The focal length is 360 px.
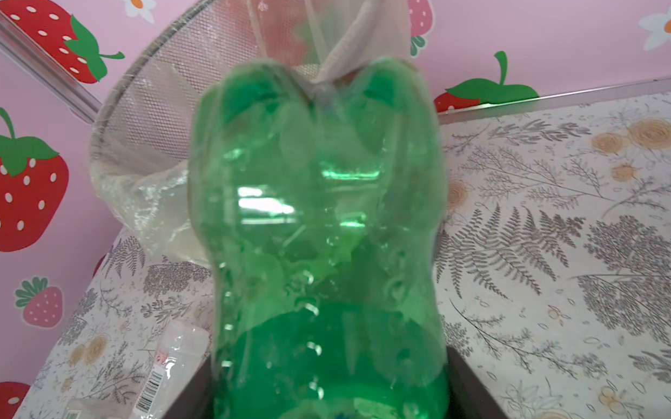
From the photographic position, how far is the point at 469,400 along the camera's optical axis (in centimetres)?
7.9

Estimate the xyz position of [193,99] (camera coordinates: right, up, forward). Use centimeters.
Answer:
(-15.1, 11.0, 37.6)

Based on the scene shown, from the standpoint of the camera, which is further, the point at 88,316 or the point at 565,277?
the point at 88,316

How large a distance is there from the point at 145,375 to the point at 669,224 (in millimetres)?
623

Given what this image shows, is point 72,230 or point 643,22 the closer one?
point 643,22

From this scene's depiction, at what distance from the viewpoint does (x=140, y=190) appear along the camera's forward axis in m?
0.195

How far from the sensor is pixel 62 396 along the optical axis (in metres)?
0.566

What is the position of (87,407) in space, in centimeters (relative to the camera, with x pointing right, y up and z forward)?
(-29.5, -21.8, 46.3)

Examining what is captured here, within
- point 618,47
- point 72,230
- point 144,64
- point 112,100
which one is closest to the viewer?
point 112,100

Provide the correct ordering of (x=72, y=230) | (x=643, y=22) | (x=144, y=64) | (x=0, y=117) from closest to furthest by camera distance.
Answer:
1. (x=144, y=64)
2. (x=643, y=22)
3. (x=0, y=117)
4. (x=72, y=230)

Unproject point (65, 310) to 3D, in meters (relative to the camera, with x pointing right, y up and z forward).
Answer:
(-0.507, -0.172, 0.707)

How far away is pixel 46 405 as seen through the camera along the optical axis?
571mm

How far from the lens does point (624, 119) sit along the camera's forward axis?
401 millimetres

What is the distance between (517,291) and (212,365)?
1.140 feet

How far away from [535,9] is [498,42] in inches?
2.05

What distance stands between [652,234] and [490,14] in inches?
10.62

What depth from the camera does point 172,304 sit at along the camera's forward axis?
0.565 metres

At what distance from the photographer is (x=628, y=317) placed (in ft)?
1.050

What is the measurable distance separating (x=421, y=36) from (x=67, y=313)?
2.542ft

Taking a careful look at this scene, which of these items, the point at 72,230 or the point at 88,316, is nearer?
the point at 88,316

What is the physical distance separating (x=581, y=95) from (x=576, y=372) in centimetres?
31.0

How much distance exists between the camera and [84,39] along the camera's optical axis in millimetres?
592

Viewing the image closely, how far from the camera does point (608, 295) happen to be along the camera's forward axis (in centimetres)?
33.3
